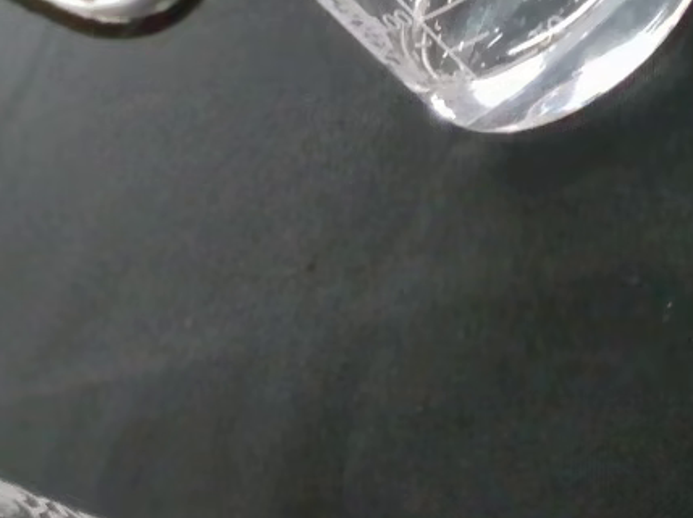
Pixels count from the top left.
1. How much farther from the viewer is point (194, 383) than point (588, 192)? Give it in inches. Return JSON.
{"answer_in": 2.0}
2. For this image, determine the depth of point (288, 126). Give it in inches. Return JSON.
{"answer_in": 10.0}
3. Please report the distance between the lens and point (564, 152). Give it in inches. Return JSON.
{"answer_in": 7.2}
